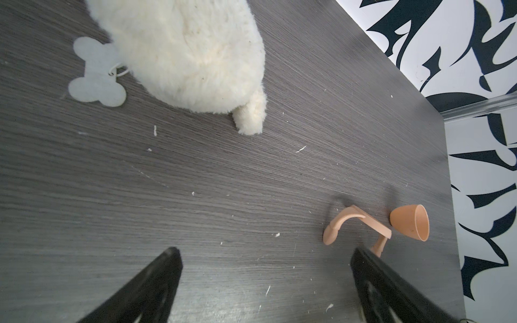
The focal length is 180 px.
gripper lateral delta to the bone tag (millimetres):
143 to the left
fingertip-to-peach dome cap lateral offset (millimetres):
271 to the right
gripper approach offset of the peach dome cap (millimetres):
183
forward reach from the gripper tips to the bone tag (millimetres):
104
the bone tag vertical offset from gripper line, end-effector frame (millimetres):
77 up
